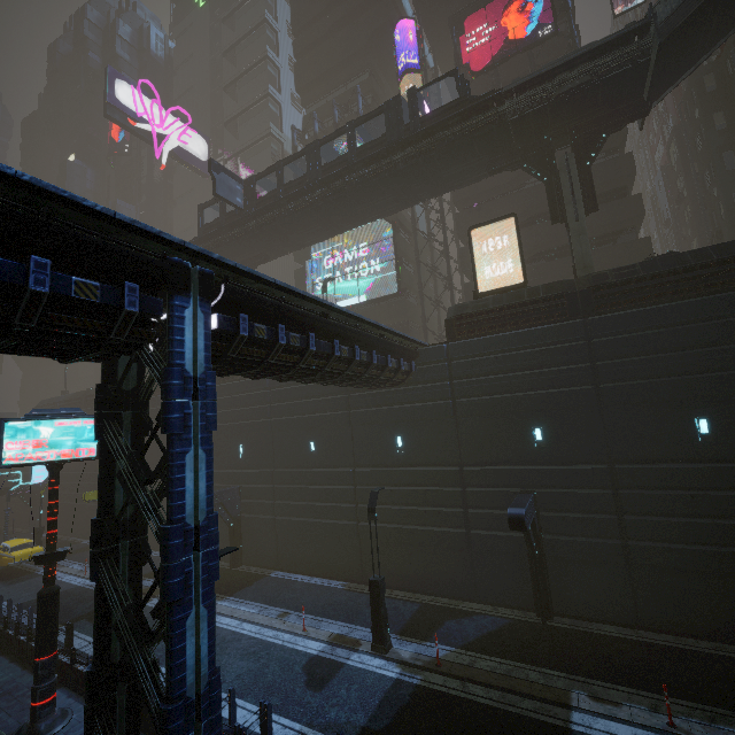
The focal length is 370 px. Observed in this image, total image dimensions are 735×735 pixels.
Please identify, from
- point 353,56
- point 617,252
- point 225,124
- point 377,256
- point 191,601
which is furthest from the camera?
point 225,124

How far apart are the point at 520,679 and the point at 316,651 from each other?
7175mm

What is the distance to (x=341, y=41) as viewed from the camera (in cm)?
3788

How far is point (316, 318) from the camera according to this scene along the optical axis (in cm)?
1144

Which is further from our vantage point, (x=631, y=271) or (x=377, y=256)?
(x=377, y=256)

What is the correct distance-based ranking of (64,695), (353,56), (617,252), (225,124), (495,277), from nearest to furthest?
(64,695), (617,252), (495,277), (353,56), (225,124)

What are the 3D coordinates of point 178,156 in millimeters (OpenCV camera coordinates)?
(-25687, -28654, 49969)

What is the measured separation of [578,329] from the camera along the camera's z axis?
1542cm

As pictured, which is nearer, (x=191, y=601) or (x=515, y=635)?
(x=191, y=601)

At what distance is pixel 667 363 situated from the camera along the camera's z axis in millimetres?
13844

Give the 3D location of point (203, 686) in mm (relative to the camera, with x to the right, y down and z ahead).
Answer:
(-3089, 6016, 6938)

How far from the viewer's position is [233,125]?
53.5 metres

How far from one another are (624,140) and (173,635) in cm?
3498

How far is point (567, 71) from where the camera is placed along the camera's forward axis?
17.3 metres

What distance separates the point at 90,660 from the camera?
40.8 feet

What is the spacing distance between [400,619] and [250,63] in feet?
221

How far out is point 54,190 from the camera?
5422mm

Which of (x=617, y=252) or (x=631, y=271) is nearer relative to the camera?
(x=631, y=271)

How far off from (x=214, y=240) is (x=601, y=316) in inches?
1073

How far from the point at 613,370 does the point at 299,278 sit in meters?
30.0

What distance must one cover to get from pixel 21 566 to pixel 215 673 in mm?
31031

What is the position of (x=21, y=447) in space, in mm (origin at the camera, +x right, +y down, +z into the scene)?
(-10865, 2504, 11531)

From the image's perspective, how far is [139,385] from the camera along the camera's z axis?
30.3 feet
